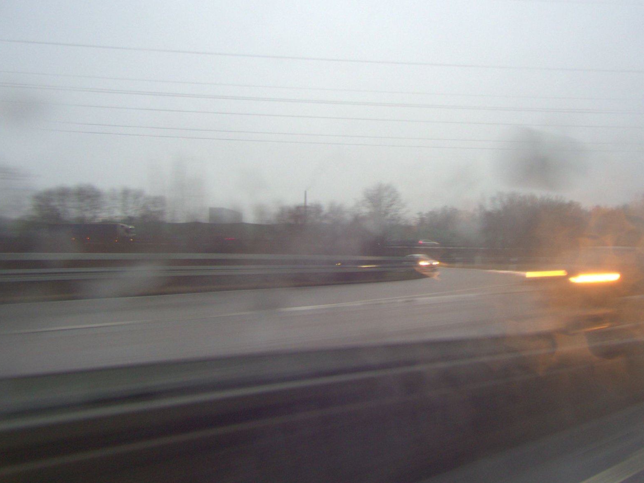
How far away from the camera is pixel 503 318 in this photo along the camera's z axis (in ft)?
25.9

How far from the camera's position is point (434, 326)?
716cm

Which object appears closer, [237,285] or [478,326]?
[478,326]

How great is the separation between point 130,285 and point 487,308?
407 inches

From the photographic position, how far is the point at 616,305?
408 inches

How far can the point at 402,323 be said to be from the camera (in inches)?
287

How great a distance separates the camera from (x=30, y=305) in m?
10.9

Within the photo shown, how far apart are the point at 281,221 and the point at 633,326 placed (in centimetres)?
3051

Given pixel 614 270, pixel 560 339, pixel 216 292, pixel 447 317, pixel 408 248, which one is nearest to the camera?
pixel 560 339

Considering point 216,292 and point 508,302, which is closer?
point 508,302

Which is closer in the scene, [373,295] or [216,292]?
[373,295]

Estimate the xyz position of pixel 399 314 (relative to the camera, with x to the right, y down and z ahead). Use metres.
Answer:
(1.58, 1.40, 8.11)

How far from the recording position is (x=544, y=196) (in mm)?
4223

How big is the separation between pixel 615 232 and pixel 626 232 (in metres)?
1.14

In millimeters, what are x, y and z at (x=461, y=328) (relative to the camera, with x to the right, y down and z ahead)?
(2480, 1482, 7062)

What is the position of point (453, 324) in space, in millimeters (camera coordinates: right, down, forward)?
(2417, 1472, 7341)

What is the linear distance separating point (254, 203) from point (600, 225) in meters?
41.4

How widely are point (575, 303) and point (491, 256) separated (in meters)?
44.9

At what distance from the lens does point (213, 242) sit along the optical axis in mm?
19672

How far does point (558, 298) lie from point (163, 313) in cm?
1028

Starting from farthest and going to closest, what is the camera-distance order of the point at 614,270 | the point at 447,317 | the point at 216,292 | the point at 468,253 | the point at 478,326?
the point at 468,253 → the point at 216,292 → the point at 614,270 → the point at 447,317 → the point at 478,326

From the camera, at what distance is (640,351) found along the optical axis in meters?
4.82

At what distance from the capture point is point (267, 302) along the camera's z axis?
9593mm
